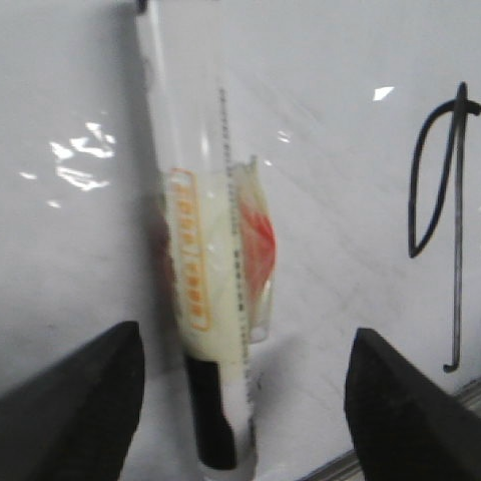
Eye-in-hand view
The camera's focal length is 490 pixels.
Q: Determine the left-right offset of the marker @ (x=200, y=301) from the fingertips. Round it.
A: left 1 centimetre
Q: In the hand cam, gripper up or down to aim squarely at the marker @ (x=200, y=301)?
A: up
